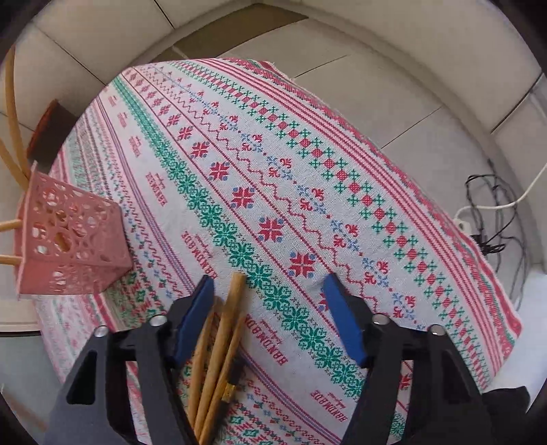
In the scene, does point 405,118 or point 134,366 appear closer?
point 134,366

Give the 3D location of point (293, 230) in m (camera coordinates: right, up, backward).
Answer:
(0.014, -0.002, -0.128)

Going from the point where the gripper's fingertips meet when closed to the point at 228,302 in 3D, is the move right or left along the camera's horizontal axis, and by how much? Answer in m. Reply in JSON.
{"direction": "left", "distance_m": 0.027}

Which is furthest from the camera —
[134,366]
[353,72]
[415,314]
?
[353,72]

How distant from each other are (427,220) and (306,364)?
0.399ft

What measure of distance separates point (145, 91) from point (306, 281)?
0.288 meters

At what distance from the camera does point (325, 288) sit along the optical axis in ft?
0.372

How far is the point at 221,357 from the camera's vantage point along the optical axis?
0.117m

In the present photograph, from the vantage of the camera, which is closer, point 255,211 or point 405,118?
point 255,211

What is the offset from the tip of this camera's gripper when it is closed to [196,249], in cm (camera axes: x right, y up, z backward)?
(-5.2, 2.1, -1.0)

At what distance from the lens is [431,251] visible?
105 mm

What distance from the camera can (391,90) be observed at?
39.9 centimetres

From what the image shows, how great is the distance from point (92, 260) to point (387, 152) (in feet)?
1.638

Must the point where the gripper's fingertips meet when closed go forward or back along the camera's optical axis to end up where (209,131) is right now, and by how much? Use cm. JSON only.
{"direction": "forward", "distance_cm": 2.6}

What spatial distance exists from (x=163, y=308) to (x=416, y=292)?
0.178 metres

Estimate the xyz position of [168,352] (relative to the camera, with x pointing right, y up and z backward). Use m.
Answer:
(-0.037, -0.046, -0.060)

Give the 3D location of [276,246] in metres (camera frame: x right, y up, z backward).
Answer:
(0.004, -0.013, -0.128)

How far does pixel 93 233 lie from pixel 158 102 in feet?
0.523

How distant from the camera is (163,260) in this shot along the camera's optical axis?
0.144m

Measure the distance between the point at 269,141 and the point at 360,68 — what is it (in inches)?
21.30

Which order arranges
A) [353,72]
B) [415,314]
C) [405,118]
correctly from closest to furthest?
[415,314] → [405,118] → [353,72]

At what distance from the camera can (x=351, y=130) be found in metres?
0.136

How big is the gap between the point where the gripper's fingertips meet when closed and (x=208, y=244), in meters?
0.050

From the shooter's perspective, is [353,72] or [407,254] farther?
[353,72]

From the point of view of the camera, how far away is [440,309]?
3.81 inches

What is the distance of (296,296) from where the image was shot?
121 millimetres

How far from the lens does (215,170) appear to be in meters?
0.147
